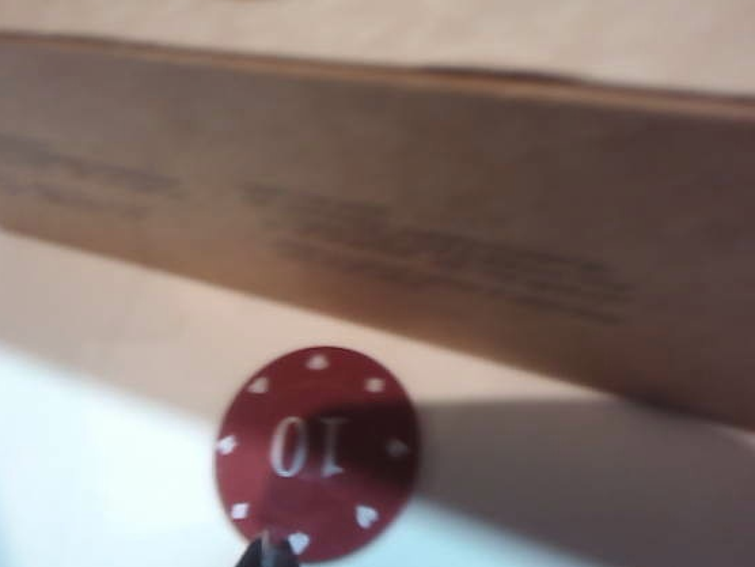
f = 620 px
Determine the physical width of the chip. Use cm. Leave out the unit. 3.8
